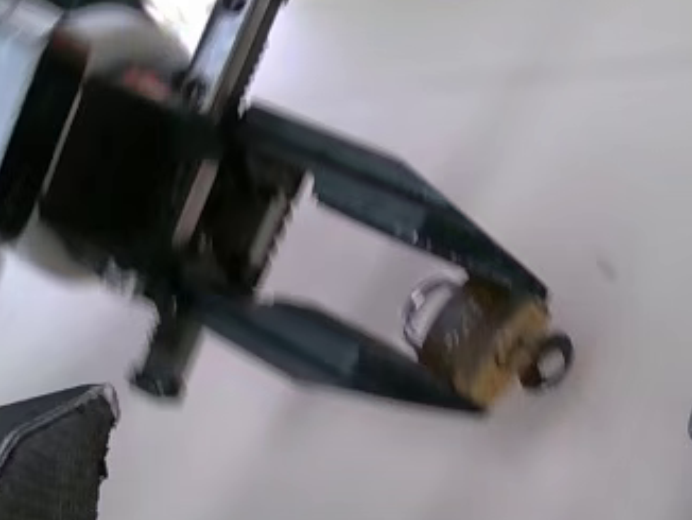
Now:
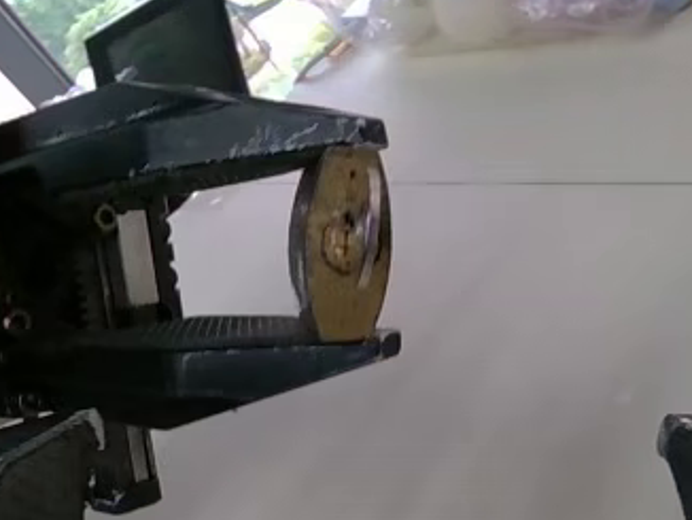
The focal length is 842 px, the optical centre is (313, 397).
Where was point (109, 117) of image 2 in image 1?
moved
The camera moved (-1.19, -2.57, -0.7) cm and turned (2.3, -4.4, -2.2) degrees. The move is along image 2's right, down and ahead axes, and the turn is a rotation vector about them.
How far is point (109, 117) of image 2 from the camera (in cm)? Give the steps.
Match in image 1: it moved, so can't triangulate
Estimated depth ≈ 12.1 cm
